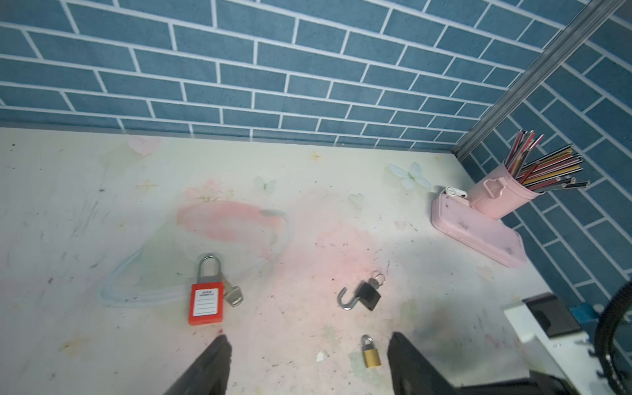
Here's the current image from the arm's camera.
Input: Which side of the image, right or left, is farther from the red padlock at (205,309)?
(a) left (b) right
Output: (b) right
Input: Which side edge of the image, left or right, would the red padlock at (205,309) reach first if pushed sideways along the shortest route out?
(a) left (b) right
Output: (a) left
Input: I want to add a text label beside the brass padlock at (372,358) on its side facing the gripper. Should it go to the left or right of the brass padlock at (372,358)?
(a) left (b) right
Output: (a) left
